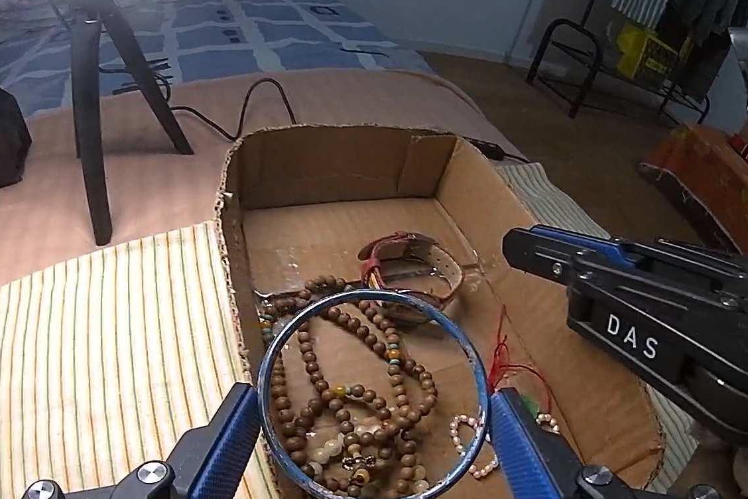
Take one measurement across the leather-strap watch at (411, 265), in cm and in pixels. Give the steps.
Physical span ≈ 6.6 cm
Endpoints: (361, 250), (462, 281)
Span in pixels = √((462 - 361)² + (281 - 250)²) = 106 px
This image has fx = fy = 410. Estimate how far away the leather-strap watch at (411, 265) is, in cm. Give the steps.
Depth = focal length × physical span / span in pixels = 410 × 6.6 / 106 = 25.5 cm
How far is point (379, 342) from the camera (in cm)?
22.5
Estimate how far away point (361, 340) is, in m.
0.230
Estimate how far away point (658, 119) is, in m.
2.058
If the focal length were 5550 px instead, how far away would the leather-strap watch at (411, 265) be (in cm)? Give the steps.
Depth = focal length × physical span / span in pixels = 5550 × 6.6 / 106 = 345.6 cm
